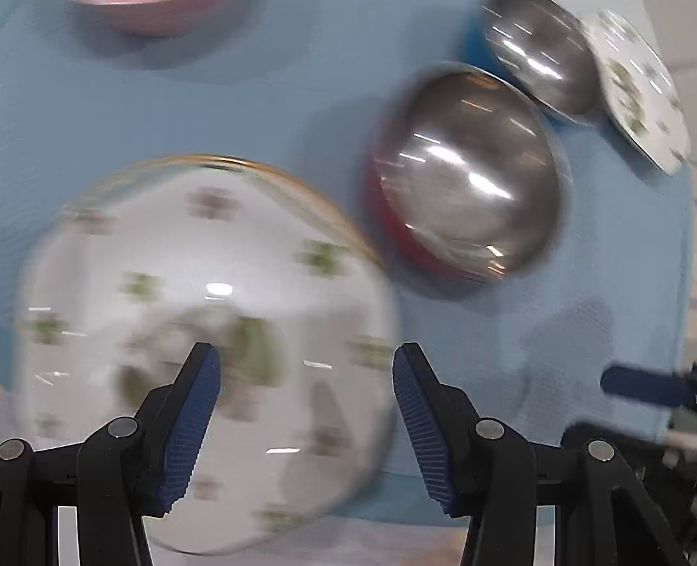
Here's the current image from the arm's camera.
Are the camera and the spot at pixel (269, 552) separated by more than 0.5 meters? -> No.
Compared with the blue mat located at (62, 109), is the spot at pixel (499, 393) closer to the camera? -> No.
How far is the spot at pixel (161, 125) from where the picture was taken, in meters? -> It's 0.207 meters away.
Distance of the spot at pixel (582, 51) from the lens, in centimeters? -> Estimated at 23.9 centimeters.
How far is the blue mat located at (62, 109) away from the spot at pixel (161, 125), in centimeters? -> About 7.3 centimeters apart.
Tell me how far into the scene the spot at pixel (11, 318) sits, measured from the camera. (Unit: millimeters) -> Somewhere near 175 millimeters.
